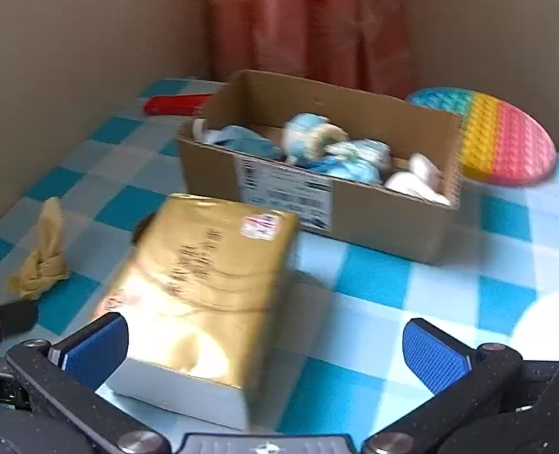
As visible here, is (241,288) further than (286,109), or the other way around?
(286,109)

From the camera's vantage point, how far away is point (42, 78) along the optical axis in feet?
1.246

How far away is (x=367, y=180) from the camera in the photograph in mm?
323

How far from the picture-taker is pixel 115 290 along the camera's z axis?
231mm

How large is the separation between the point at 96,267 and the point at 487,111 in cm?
48.8

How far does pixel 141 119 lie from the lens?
1.637 feet

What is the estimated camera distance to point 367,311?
0.970ft

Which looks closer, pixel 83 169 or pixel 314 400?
pixel 314 400

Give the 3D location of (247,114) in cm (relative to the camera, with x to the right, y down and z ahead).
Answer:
(-3.4, -12.2, 44.9)

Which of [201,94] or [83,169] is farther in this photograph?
[201,94]

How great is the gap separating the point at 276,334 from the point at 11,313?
162 millimetres

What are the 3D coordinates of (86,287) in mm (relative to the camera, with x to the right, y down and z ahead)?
(-150, 48, 307)

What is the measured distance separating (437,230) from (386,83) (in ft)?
2.533

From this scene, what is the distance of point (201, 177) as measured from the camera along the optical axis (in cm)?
35.5

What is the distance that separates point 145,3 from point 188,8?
11.2cm

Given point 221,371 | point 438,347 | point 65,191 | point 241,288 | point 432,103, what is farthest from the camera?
point 432,103

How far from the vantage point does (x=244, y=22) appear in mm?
627

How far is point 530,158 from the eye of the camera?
1.383ft

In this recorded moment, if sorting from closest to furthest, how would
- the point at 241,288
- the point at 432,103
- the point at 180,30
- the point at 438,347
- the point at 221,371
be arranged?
1. the point at 438,347
2. the point at 221,371
3. the point at 241,288
4. the point at 432,103
5. the point at 180,30

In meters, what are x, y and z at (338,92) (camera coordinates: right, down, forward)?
(0.057, -0.130, 0.397)

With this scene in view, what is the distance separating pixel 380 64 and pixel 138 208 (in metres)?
0.754

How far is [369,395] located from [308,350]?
0.165 feet

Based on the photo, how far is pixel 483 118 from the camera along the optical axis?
1.572 feet
